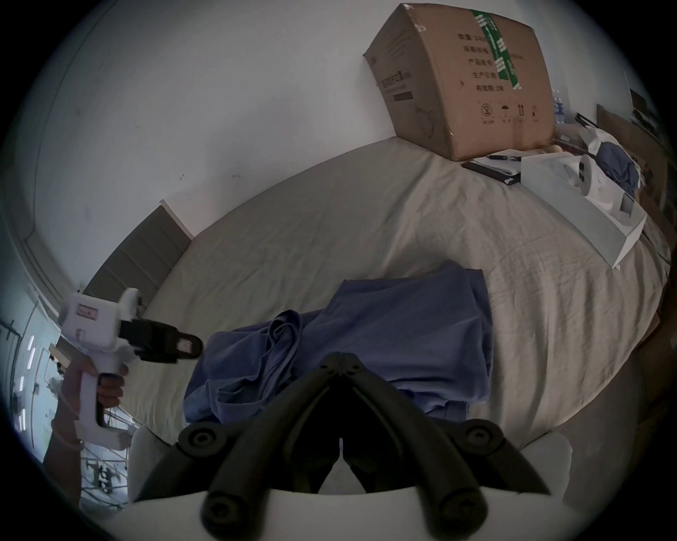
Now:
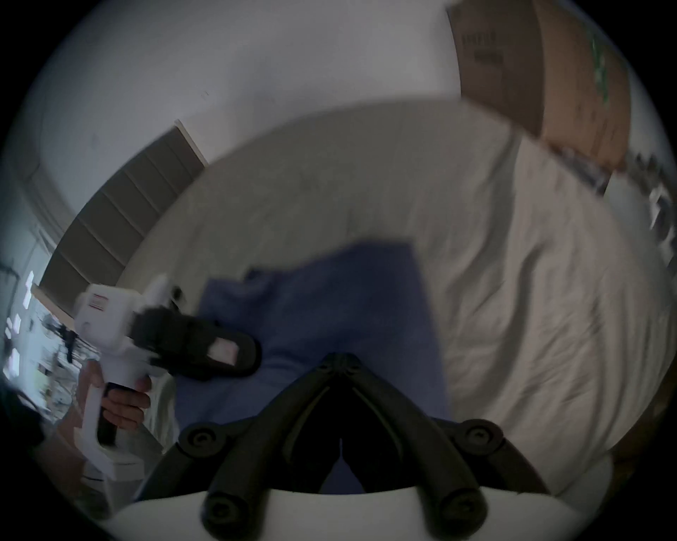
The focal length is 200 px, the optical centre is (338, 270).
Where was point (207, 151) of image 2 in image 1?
[193, 228]
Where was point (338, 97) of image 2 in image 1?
[292, 163]
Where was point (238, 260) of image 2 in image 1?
[223, 319]
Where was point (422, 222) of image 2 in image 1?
[330, 272]
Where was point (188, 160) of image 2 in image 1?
[177, 237]
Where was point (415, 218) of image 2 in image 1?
[326, 270]
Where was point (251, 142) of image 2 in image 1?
[228, 215]
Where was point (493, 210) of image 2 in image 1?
[385, 245]
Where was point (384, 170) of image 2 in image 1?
[313, 234]
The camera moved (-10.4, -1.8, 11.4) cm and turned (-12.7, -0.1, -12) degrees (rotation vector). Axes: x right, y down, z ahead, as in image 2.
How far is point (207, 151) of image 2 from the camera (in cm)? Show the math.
In image 1: (193, 228)
Lens distortion: too large to triangulate
Depth ≈ 93.4 cm
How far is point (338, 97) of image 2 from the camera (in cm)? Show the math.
In image 1: (292, 163)
Lens distortion: too large to triangulate
Depth ≈ 70.7 cm
